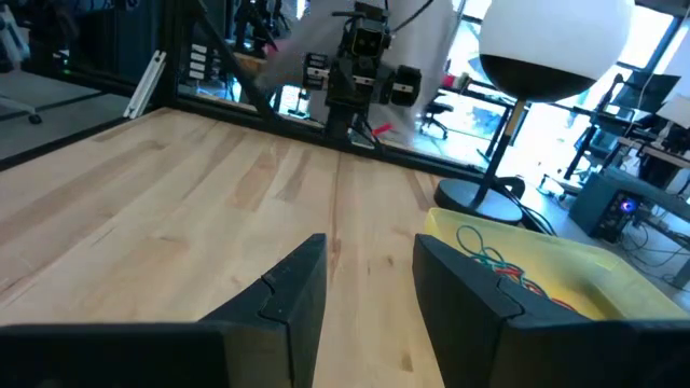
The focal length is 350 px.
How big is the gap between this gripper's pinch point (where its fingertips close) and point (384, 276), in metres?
0.296

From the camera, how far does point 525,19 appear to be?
46.7cm

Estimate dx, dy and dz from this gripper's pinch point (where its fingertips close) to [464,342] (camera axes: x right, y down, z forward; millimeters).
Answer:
(15, 13, -35)

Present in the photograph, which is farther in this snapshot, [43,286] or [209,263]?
[209,263]

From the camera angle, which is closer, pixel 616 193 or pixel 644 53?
pixel 616 193

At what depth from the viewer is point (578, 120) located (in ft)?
13.319

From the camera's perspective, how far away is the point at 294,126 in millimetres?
749

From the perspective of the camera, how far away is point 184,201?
16.81 inches

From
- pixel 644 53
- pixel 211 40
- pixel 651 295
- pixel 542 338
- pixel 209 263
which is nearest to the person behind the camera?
pixel 542 338

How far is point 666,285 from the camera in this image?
2.645 m

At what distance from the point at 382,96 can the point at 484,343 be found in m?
0.527

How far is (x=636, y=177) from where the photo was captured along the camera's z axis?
11.114 feet

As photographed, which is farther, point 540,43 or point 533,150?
point 533,150

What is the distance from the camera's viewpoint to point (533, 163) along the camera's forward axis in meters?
4.428

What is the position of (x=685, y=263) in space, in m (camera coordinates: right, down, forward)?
(2.856, 0.594, 2.905)

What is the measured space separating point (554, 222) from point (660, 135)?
4.157 feet

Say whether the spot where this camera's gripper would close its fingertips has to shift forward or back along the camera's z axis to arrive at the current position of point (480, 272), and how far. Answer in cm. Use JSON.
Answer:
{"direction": "back", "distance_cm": 3.0}

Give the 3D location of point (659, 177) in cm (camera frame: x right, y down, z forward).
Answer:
(302.5, -14.4, 332.1)

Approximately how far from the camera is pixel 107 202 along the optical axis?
1.263 feet

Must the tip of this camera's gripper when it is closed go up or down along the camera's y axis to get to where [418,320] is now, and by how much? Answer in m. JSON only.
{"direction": "down", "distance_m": 0.108}

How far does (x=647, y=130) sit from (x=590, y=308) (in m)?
3.992

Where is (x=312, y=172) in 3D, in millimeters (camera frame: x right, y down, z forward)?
(-53, -33, 606)

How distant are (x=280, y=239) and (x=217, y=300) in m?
0.117

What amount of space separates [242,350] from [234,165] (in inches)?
21.33

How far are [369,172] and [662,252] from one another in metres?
3.762

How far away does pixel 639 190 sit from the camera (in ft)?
9.695

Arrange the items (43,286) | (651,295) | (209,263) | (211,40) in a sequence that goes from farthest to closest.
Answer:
1. (211,40)
2. (651,295)
3. (209,263)
4. (43,286)
